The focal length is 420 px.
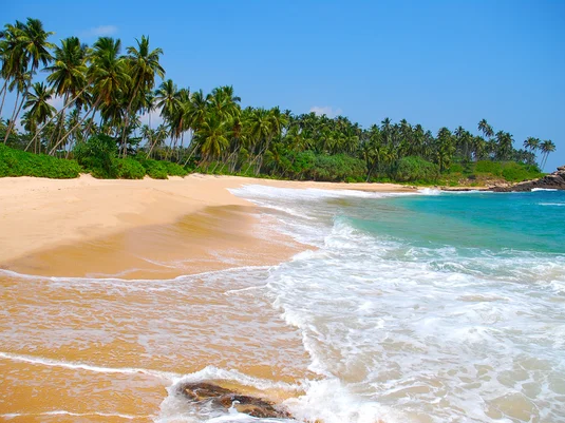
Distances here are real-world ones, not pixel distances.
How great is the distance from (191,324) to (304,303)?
2153 millimetres

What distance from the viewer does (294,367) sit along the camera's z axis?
4723mm

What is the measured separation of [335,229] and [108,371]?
13563 mm

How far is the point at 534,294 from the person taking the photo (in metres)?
8.34

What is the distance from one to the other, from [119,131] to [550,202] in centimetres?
5492

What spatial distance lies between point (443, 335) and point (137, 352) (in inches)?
162

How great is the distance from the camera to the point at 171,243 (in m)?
11.1

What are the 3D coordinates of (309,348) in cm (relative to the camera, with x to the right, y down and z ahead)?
(35, 173, 527)

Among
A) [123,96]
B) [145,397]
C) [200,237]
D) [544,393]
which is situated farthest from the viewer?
[123,96]

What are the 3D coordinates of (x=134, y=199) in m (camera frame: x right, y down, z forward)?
(-5.96, -0.47, 16.80)

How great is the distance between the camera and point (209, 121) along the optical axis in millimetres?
45968

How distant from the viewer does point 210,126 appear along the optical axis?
151 ft

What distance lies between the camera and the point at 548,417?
4096 millimetres

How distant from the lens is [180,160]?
54.2 metres

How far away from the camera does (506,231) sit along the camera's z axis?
20.2 m

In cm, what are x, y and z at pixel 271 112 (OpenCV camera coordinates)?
(-150, -1402, 5890)

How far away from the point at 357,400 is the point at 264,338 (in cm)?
171

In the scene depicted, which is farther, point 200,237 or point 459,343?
point 200,237

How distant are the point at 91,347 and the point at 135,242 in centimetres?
610

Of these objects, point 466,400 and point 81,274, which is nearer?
point 466,400

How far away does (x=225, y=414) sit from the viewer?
12.0 feet

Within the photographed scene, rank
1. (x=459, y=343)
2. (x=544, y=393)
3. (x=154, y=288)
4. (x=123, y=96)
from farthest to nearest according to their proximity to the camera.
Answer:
(x=123, y=96), (x=154, y=288), (x=459, y=343), (x=544, y=393)
